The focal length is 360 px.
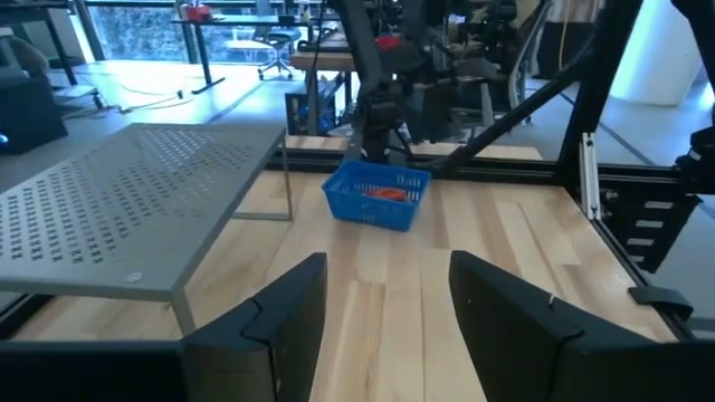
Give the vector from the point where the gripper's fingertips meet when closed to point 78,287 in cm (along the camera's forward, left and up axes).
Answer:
(13.5, 20.2, -3.8)

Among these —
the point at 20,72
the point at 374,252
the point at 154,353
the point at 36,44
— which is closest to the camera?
the point at 154,353

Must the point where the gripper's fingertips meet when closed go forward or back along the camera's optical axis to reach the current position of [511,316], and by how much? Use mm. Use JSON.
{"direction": "back", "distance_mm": 37}

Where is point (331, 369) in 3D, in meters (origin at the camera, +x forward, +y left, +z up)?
(0.358, 0.028, -0.164)

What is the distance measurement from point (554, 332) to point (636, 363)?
0.016 meters

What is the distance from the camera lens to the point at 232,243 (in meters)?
0.532

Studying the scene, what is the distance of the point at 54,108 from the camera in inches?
118.13

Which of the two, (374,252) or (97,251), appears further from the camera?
(374,252)

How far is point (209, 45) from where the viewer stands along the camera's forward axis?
443.9 cm

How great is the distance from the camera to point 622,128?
3241mm

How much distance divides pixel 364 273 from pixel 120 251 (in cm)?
28.6

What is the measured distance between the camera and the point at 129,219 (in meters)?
0.311

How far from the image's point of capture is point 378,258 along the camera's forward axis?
1.657 feet

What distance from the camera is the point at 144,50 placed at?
14.891ft

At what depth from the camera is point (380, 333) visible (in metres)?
0.396

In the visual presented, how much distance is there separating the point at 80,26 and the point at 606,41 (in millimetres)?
5665

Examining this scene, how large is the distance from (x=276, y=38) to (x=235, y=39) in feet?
1.732

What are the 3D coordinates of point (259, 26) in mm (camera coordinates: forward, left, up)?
(3931, 1093, 1950)

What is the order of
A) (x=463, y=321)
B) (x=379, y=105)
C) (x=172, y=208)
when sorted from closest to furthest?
(x=463, y=321), (x=172, y=208), (x=379, y=105)

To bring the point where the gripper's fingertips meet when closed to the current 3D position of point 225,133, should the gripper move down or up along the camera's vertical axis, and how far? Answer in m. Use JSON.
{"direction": "up", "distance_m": 0.115}

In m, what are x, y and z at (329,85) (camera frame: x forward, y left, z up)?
(2.619, 0.223, 0.863)

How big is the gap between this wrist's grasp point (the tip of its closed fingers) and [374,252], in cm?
40.8

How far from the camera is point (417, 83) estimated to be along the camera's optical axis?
1.679 ft

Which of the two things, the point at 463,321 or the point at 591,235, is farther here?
the point at 591,235

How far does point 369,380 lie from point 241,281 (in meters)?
0.211

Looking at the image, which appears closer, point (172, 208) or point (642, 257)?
point (172, 208)

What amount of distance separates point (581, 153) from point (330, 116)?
2.179 m
